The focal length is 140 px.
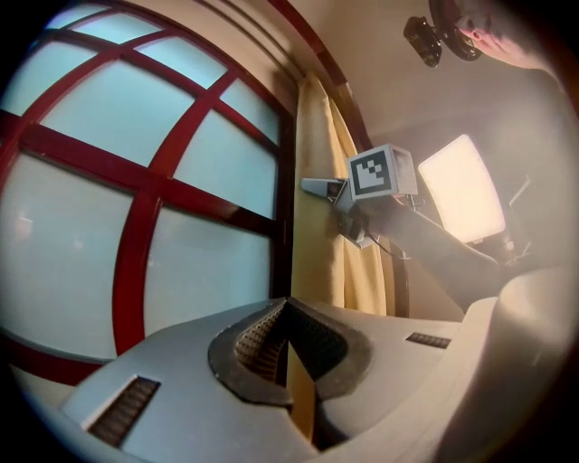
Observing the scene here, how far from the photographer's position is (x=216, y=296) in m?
0.20

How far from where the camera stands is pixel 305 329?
3.09 inches

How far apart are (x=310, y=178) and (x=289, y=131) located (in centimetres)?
31.8

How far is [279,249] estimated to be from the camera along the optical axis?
32.6 centimetres

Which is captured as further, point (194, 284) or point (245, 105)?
point (245, 105)

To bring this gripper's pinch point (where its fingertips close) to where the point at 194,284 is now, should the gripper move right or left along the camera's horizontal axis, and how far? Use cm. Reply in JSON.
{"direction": "left", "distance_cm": 14.7}

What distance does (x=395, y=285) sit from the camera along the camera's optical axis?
45.8cm

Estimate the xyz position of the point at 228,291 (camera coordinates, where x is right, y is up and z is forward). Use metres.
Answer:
(-0.103, -0.108, 0.213)

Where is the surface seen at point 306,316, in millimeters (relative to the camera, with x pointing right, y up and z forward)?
(12, -57, 79)

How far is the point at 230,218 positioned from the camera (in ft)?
0.80

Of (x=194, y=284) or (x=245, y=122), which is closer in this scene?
(x=194, y=284)

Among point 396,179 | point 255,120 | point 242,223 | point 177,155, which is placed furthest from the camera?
point 255,120

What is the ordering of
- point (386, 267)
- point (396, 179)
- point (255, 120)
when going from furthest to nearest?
point (386, 267) > point (255, 120) > point (396, 179)

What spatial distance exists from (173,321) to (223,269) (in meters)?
0.11

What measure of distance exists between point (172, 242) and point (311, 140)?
38.0 centimetres

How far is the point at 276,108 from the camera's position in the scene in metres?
0.44

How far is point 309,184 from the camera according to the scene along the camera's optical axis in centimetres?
26.9

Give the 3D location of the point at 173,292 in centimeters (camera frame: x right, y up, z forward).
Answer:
(-15.8, -8.7, 14.5)

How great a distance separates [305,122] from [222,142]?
0.27 metres

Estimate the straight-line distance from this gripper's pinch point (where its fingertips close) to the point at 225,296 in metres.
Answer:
0.16

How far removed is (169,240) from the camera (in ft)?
0.51

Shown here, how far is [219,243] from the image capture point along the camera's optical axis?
219 mm

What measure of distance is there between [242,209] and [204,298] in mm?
179

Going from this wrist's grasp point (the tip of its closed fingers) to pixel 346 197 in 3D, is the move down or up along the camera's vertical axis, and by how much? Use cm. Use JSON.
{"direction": "up", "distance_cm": 10.7}

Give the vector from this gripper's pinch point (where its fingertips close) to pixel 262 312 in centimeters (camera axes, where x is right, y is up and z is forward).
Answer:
(-2.5, -0.2, -2.8)
